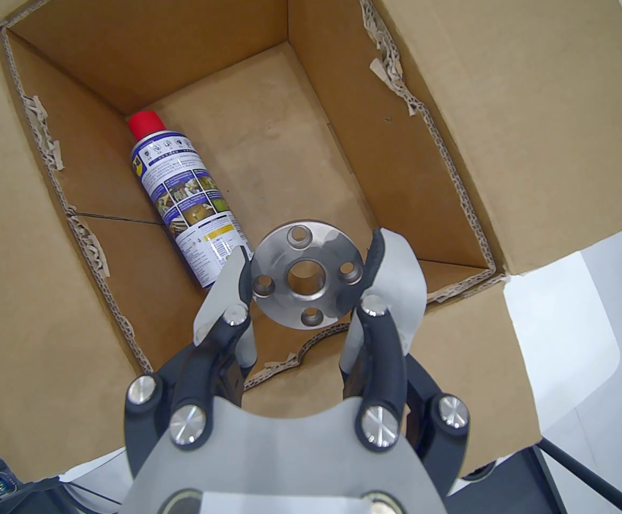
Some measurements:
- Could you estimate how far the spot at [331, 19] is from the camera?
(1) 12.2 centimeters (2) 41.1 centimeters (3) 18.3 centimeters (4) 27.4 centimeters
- (3)
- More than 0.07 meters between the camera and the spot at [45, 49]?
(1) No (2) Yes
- (2)
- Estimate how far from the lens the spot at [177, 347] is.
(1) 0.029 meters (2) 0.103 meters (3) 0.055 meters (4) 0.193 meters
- (4)
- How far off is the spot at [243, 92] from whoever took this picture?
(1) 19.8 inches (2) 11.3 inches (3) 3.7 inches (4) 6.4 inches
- (2)
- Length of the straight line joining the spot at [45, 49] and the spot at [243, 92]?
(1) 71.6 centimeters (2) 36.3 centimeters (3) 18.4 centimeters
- (3)
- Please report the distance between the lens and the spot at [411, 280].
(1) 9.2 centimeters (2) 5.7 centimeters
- (1)
